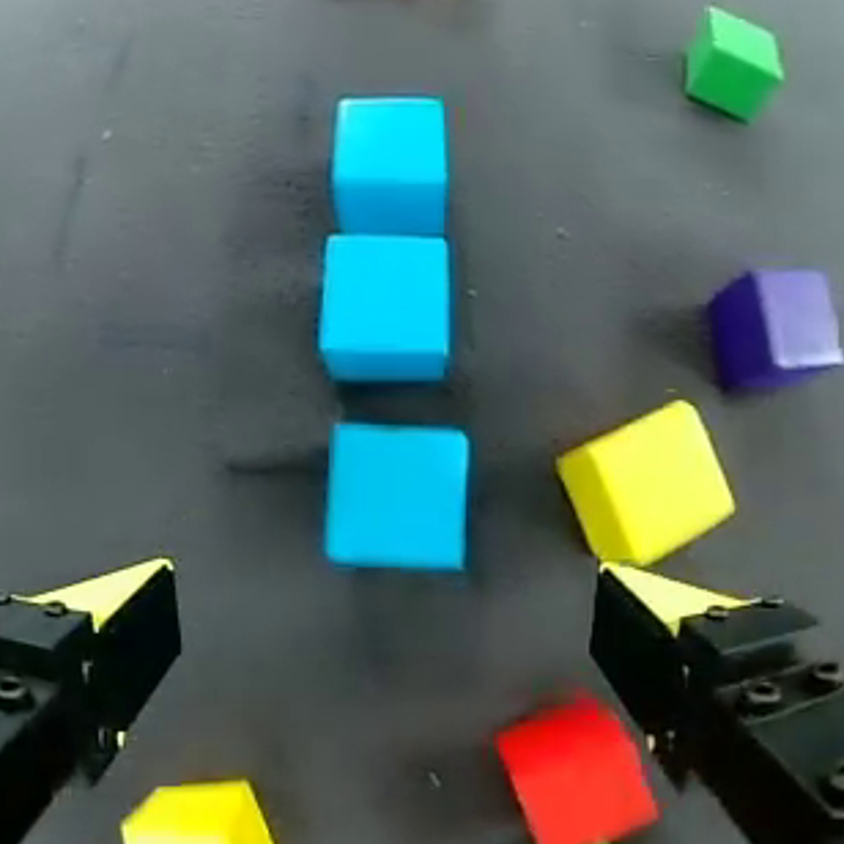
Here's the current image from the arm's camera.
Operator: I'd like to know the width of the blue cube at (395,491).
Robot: about 1.2 inches
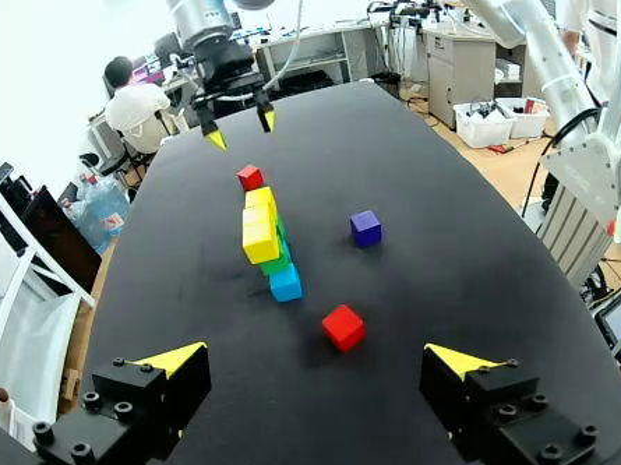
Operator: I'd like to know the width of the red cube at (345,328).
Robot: about 1.5 inches
